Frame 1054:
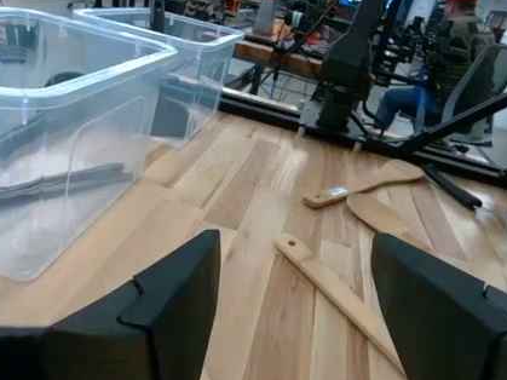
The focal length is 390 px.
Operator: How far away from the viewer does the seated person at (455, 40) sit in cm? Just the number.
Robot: 170.1
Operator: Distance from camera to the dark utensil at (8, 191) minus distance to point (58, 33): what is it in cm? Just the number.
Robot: -20.1
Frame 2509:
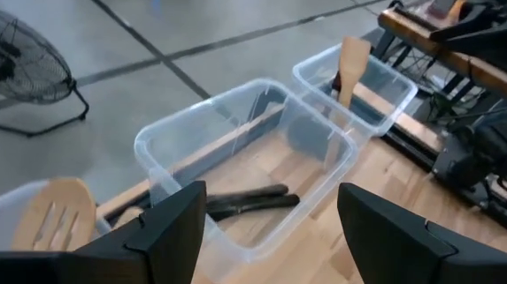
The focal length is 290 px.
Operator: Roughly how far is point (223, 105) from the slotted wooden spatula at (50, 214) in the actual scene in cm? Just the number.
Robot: 26.6
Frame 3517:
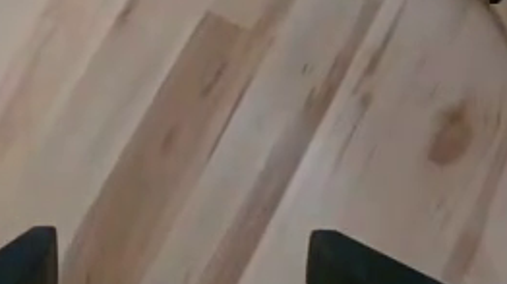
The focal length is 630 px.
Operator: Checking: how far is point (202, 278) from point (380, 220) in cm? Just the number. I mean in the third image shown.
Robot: 10.0
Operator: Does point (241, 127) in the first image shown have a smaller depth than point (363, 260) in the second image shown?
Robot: no
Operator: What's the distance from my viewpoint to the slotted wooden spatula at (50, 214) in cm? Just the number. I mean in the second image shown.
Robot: 22.6
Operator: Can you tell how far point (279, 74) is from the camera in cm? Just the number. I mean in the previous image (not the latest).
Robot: 250.5
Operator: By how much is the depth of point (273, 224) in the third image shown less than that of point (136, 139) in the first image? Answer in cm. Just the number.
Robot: 9.8
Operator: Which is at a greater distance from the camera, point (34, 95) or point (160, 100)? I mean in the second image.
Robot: point (160, 100)
